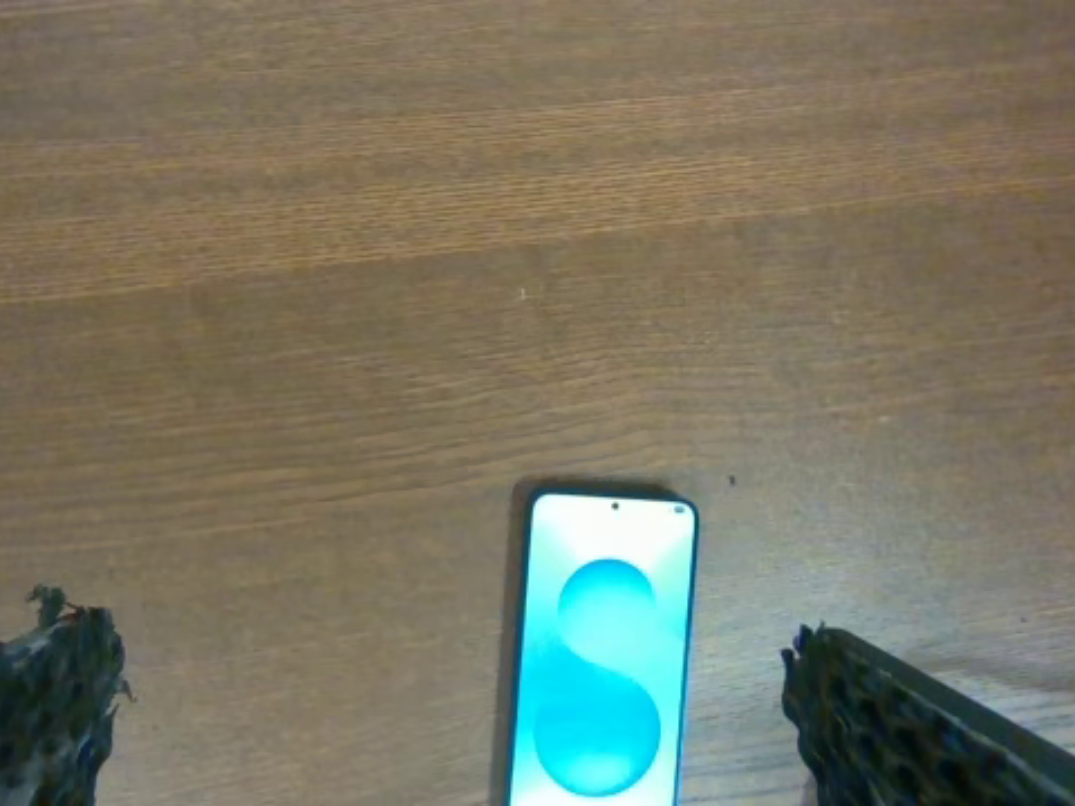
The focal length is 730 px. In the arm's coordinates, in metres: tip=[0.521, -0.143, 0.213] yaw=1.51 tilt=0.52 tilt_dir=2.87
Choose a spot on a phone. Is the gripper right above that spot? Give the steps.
Phone: at (610, 551)
Where the gripper would land: (406, 507)
Error right in the picture ≈ 0.089 m
Error up in the picture ≈ -0.020 m
Picture right, in the arm's axes = (cos(yaw), sin(yaw)) = (cos(1.51), sin(1.51)) = (0.061, 0.998)
Picture up, in the arm's axes = (-sin(yaw), cos(yaw)) = (-0.998, 0.061)
Move = error right × picture right + error up × picture up = 0.089 × (0.061, 0.998) + (-0.020) × (-0.998, 0.061) = (0.025, 0.088) m
Target = tip + move = (0.521, -0.143) + (0.025, 0.088) = (0.546, -0.055) m
Distance to move = √(0.025² + 0.088²) = 0.091 m
Lined up (within 0.02 m)? 0.091 ≥ 0.02, so no
